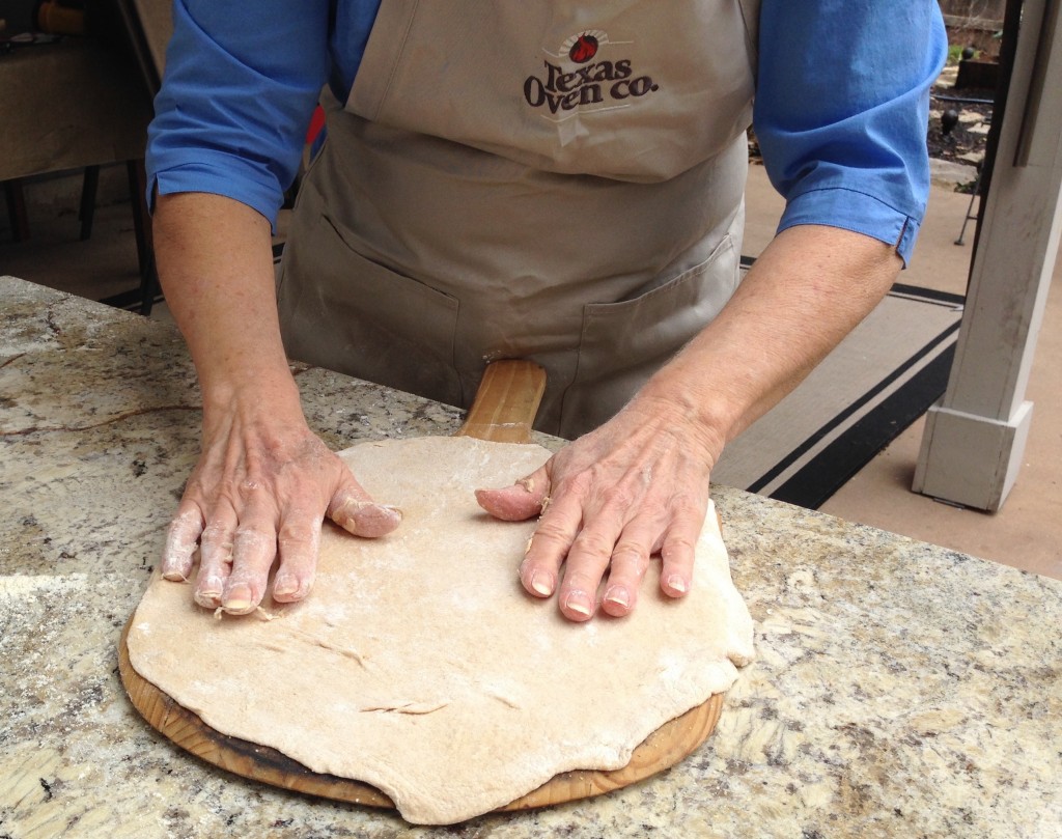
Q1. Can you tell how much farther the camera is from the spot at (637, 493) than from the wooden pizza peel at (275, 767)? Measure in cm. Tell me briefly.
A1. About 16.3 cm further away.

Q2. Can you tell how much farther the camera is from the spot at (362, 316) than from the raw pizza dough at (446, 650)? Measure in cm. Tell me briefly.
A2. About 45.8 cm further away.

Q3. Can you tell how much farther the camera is from the spot at (31, 477) than from the spot at (176, 633)? Measure in cm. Tell me briefly.
A3. About 18.8 cm further away.

Q4. Let me check the distance from the raw pizza dough at (446, 650) to the wooden pizza peel at (275, 767). Measure in cm. Tell me briefly.
A4. Best guess: 13.3 cm.

